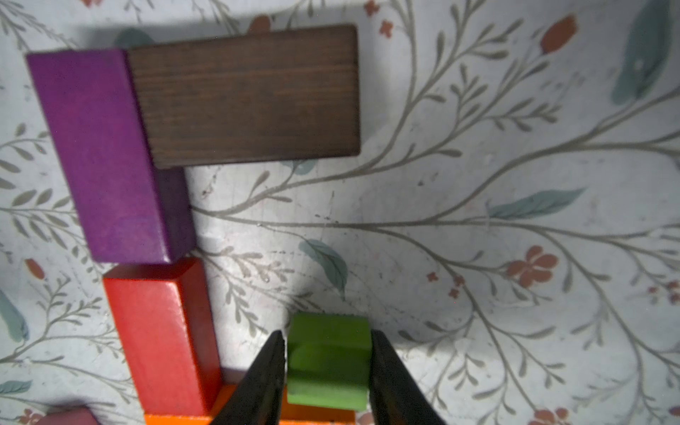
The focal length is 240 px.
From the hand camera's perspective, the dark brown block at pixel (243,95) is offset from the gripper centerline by 8.5 cm up.
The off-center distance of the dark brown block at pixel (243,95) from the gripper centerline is 2.3 cm to the left.
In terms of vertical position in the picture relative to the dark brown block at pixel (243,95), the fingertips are further down.
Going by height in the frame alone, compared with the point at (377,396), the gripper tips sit higher.
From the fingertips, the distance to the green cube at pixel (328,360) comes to 1.2 cm.
